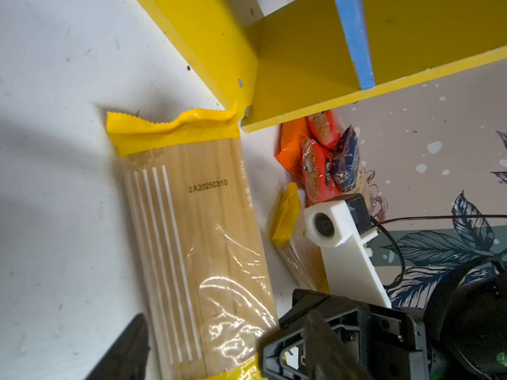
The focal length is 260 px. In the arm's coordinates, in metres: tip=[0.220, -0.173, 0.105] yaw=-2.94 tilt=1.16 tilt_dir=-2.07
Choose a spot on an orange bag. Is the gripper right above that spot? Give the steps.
Orange bag: pixel (295, 131)
Where the gripper would land: (79, 305)
Error right in the image ≈ 0.278 m
Error up in the image ≈ 0.196 m
Image right, in the arm's axes = (cos(yaw), sin(yaw)) = (cos(-2.94), sin(-2.94)) = (-0.980, -0.200)
Image up, in the arm's axes = (-sin(yaw), cos(yaw)) = (0.200, -0.980)
Move = error right × image right + error up × image up = 0.278 × (-0.980, -0.200) + 0.196 × (0.200, -0.980) = (-0.233, -0.248) m
Goal = tip + move = (0.220, -0.173) + (-0.233, -0.248) = (-0.013, -0.421) m
Distance to move = √((-0.233)² + (-0.248)²) = 0.340 m
Lined up (within 0.02 m)? 0.340 ≥ 0.02, so no
